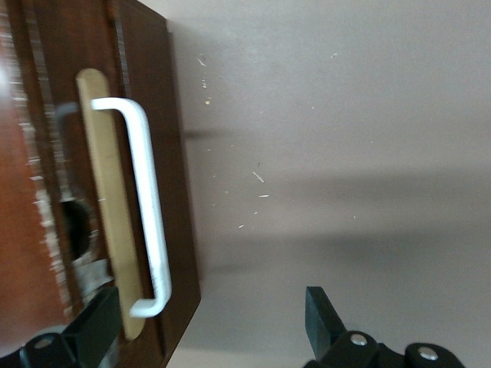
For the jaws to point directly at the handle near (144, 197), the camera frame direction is up.
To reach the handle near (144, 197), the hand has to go left.
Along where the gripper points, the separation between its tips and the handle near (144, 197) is 5.6 cm.
